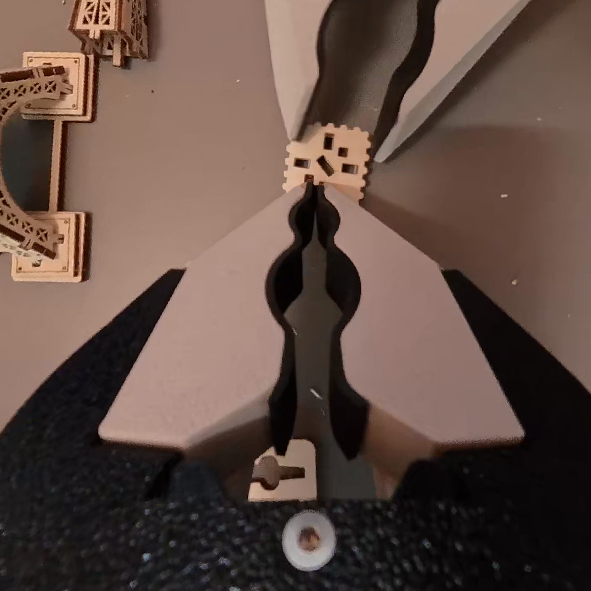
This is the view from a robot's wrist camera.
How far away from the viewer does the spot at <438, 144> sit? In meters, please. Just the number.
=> 0.151
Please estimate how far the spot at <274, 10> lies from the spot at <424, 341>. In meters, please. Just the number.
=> 0.091
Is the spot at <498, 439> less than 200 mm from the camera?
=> yes
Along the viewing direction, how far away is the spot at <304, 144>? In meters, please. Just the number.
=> 0.146
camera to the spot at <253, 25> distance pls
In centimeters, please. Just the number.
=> 15.2
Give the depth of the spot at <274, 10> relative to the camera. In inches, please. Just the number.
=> 4.2
